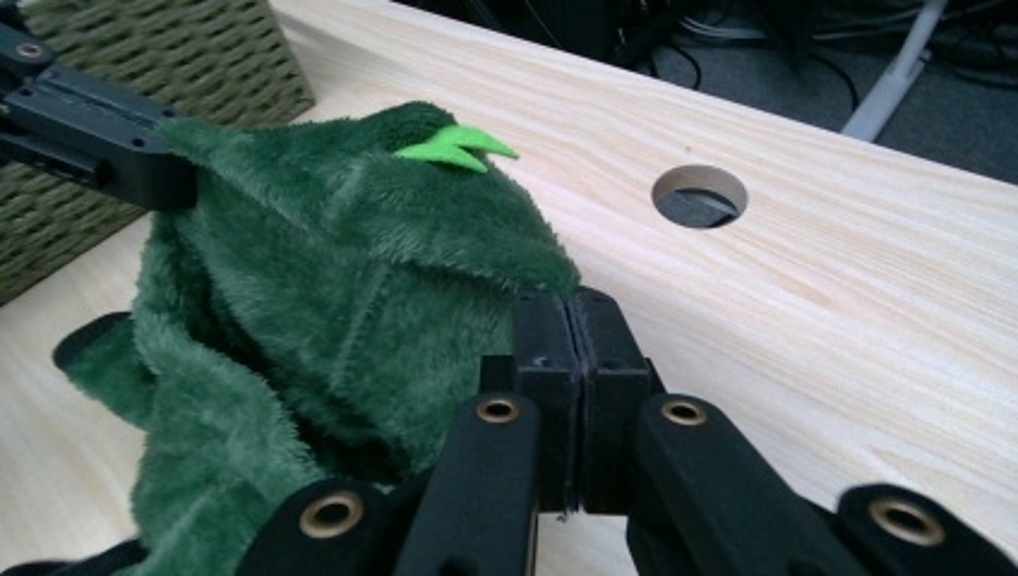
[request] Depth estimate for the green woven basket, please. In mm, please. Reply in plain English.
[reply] Approximately 329 mm.
